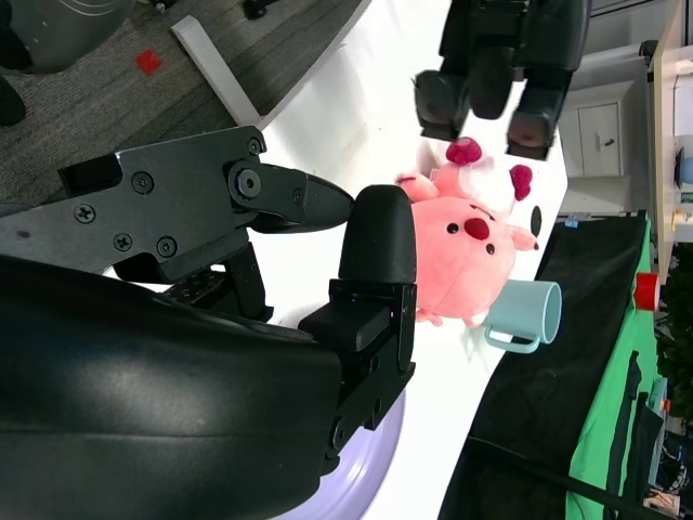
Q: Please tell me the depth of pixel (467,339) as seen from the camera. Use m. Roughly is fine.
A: Somewhere near 0.61 meters.
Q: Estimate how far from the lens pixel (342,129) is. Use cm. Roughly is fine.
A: It's roughly 38 centimeters from the lens.
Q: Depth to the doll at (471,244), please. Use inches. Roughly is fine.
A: Depth: 16 inches.
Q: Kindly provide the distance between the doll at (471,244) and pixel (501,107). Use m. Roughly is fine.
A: I'd say 0.16 meters.
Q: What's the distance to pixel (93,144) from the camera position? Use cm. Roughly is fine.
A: It's roughly 92 centimeters from the lens.
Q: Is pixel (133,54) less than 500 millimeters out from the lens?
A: no
